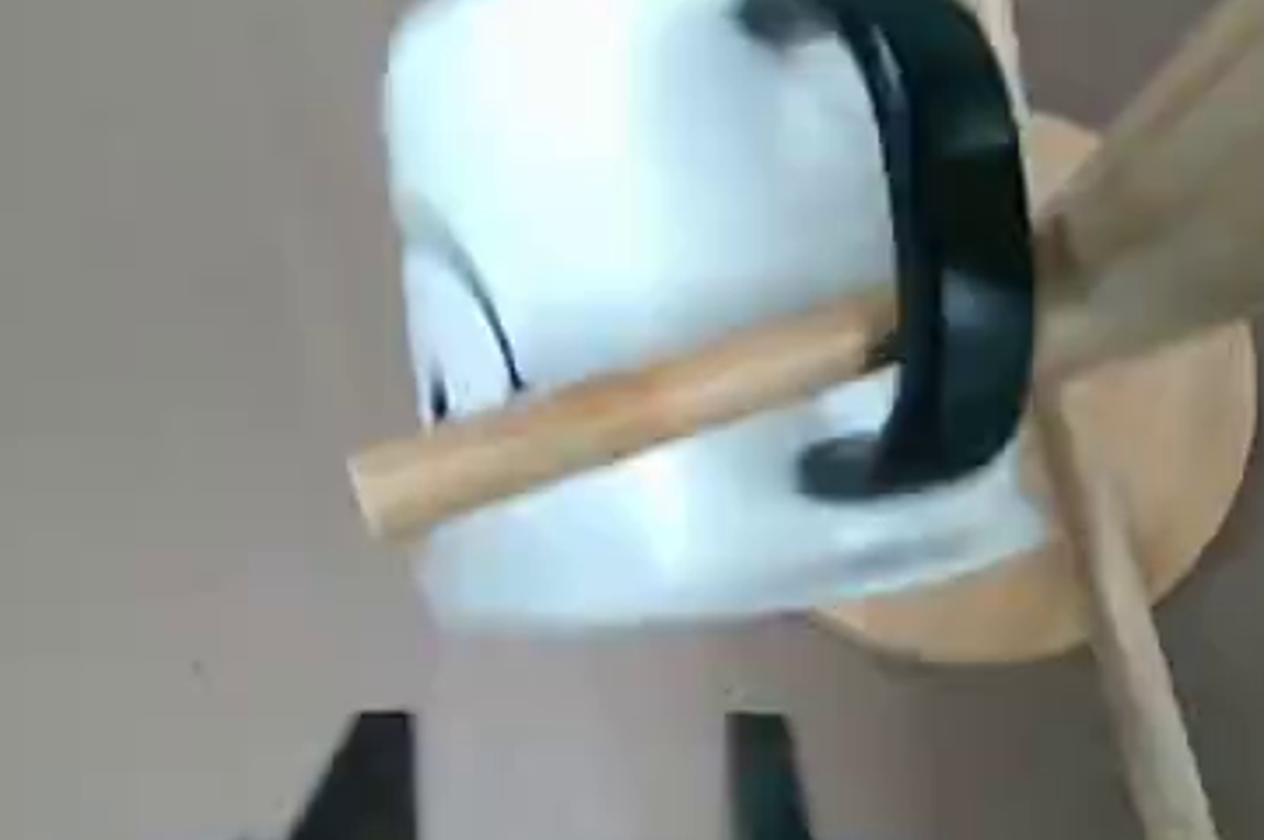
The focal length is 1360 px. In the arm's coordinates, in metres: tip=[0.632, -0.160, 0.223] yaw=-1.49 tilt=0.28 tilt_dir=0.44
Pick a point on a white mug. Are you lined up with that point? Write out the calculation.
White mug: pixel (628, 183)
Going straight down, the gripper lands at: (710, 634)
Gap right in the picture ≈ 0.009 m (as if seen from straight overhead; perspective puts the point's pixel left of the landing spot)
Gap up in the picture ≈ 0.065 m
Picture right, in the arm's axes = (cos(yaw), sin(yaw)) = (cos(-1.49), sin(-1.49)) = (0.081, -0.997)
Picture up, in the arm's axes = (-sin(yaw), cos(yaw)) = (0.997, 0.081)
Move = gap right · picture right + gap up · picture up = 0.009 · (0.081, -0.997) + 0.065 · (0.997, 0.081) = (0.066, -0.004) m
New position = tip + move = (0.632, -0.160) + (0.066, -0.004) = (0.698, -0.164) m
Distance to move = √(0.066² + (-0.004)²) = 0.066 m
Lined up (within 0.02 m)? 0.066 ≥ 0.02, so no
